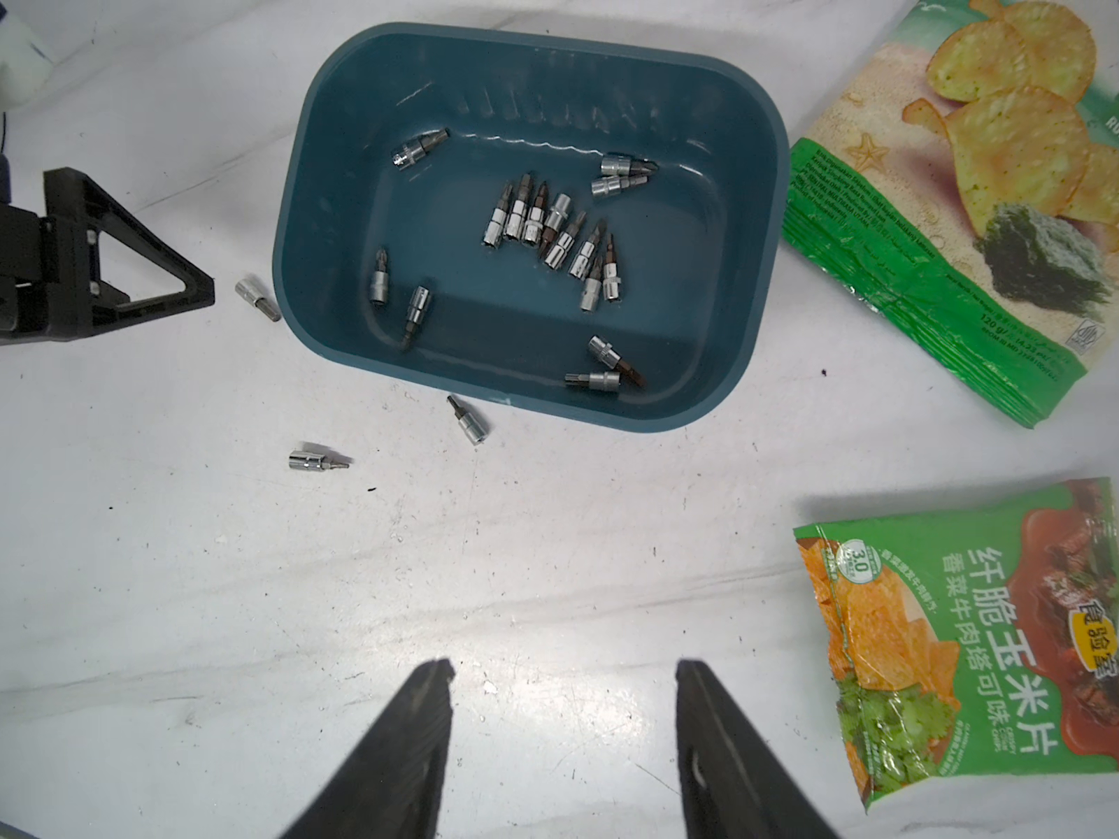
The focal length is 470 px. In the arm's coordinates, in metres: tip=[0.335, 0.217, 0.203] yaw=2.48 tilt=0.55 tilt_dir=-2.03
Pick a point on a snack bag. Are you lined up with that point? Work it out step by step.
Snack bag: pixel (968, 607)
Spot straight below the gripper: (607, 536)
Offset right in the image ≈ 0.181 m
Offset up in the image ≈ -0.025 m
Image right, in the arm's axes = (cos(yaw), sin(yaw)) = (cos(2.48), sin(2.48)) = (-0.789, 0.614)
Image up, in the arm's axes = (-sin(yaw), cos(yaw)) = (-0.614, -0.789)
Move = offset right × image right + offset up × image up = 0.181 × (-0.789, 0.614) + (-0.025) × (-0.614, -0.789) = (-0.127, 0.131) m
Target = tip + move = (0.335, 0.217) + (-0.127, 0.131) = (0.208, 0.348) m
Length of the move = √((-0.127)² + 0.131²) = 0.182 m
Lined up (within 0.02 m)? 0.182 ≥ 0.02, so no
